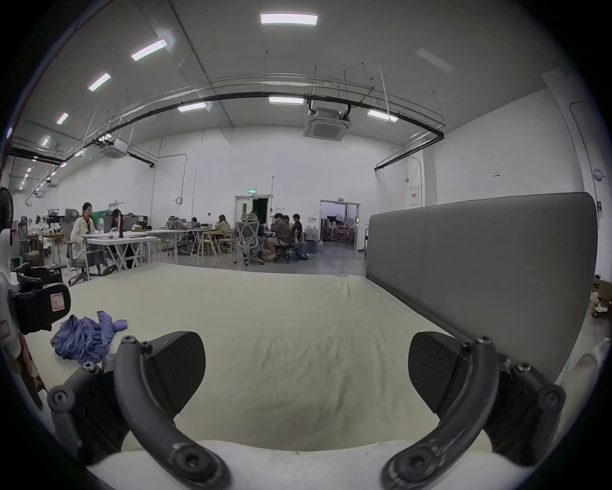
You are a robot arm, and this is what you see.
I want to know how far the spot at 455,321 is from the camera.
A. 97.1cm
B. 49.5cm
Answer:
B. 49.5cm
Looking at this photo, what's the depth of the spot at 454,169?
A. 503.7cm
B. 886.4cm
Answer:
A. 503.7cm
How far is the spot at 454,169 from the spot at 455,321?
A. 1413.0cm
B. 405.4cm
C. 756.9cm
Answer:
C. 756.9cm
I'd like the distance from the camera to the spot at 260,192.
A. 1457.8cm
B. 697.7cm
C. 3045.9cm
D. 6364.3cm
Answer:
B. 697.7cm
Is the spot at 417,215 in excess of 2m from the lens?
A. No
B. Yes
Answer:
A. No
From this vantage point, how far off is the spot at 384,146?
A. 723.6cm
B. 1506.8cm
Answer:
A. 723.6cm
